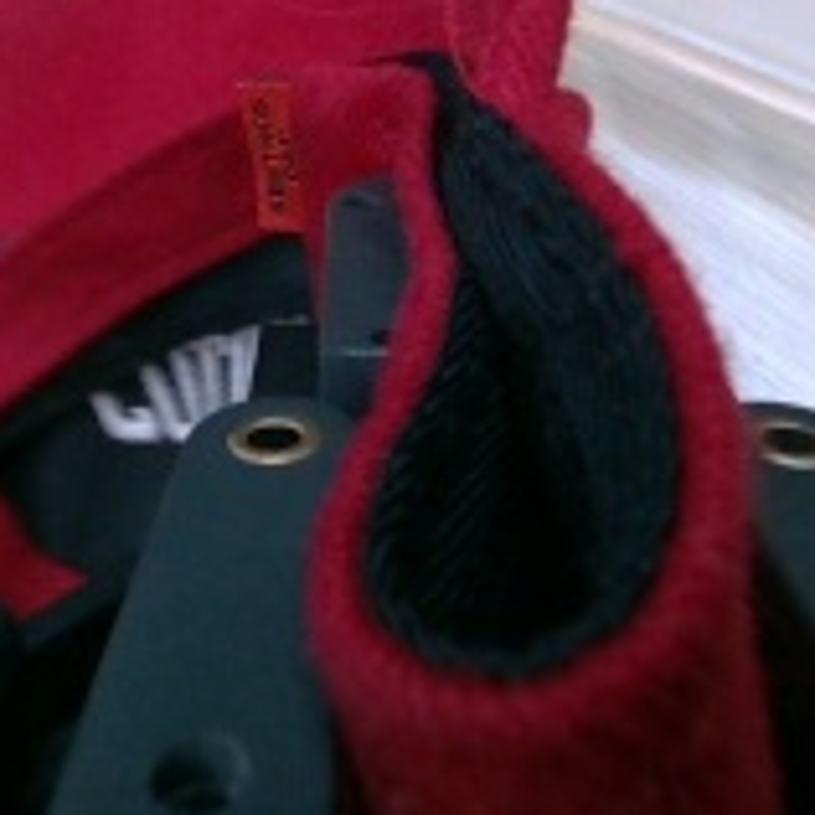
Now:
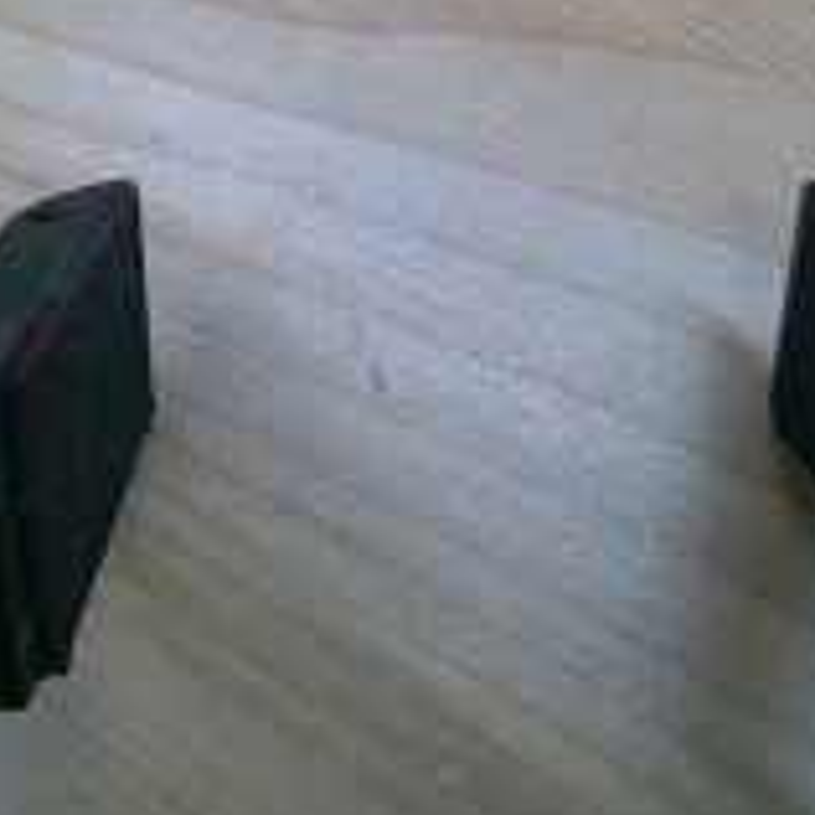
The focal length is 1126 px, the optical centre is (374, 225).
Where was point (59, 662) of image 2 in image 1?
on the gripper
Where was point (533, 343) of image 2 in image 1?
out of view
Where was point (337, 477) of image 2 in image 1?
out of view
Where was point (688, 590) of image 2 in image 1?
out of view
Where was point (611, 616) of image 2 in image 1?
out of view
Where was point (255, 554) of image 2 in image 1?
out of view
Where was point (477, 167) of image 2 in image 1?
out of view
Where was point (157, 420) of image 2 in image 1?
out of view
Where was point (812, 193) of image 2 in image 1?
on the gripper
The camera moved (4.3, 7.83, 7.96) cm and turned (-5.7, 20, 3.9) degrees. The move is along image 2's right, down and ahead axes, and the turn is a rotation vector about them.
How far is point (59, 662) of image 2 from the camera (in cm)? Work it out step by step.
Same point in image 1: it moves with the camera, so can't triangulate
Depth by eye ≈ 7.3 cm
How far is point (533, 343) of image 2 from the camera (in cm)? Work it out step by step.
Same point in image 1: out of view, so can't triangulate
Depth by eye ≈ 11.7 cm
